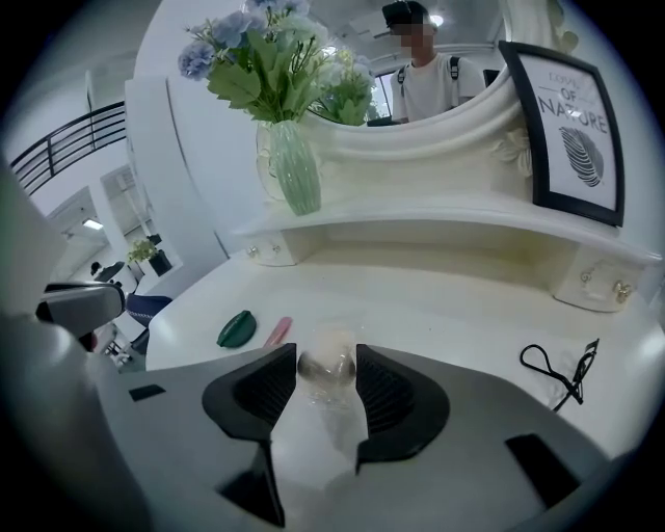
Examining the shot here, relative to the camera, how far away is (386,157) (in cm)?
19.6

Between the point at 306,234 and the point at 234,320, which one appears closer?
the point at 234,320

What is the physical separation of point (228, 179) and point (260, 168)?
273 mm

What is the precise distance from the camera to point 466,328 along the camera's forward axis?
11.1 centimetres

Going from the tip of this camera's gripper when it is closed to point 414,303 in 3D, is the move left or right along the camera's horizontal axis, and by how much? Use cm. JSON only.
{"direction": "right", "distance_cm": 9.5}

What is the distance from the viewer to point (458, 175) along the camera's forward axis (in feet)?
0.54

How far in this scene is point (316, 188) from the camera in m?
0.20

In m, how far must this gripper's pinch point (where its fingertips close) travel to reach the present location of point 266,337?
0.09

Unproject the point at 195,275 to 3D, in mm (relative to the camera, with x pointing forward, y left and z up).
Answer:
(731, 767, -43)

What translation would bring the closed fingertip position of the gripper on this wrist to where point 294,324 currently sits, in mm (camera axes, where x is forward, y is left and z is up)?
(63, 35, -11)

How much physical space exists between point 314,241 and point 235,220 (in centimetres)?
49.4

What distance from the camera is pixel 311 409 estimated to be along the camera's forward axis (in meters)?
0.09

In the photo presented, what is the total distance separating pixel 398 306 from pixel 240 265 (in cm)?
37.4

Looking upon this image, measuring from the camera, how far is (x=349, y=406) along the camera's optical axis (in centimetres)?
9.4

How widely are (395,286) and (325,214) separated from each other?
0.408ft

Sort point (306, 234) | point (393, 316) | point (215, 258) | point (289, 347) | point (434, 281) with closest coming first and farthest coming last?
point (289, 347) < point (393, 316) < point (434, 281) < point (306, 234) < point (215, 258)

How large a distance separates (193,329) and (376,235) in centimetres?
35.7

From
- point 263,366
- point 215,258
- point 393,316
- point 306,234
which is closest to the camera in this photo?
point 263,366

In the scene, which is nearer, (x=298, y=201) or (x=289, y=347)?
(x=289, y=347)

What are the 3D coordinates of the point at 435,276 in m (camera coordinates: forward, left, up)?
(0.177, -0.131, -0.011)

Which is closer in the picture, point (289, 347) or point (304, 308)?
point (289, 347)

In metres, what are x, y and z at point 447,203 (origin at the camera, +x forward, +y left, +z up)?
(0.134, -0.119, 0.067)

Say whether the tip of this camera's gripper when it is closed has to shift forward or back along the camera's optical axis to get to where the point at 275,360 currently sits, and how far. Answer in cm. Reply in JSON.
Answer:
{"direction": "back", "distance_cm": 3.2}

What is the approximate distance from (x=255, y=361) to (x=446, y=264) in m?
0.24

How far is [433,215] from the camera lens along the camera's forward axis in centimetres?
12.3

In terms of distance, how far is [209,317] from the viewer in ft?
0.71

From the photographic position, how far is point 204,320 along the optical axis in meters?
0.21
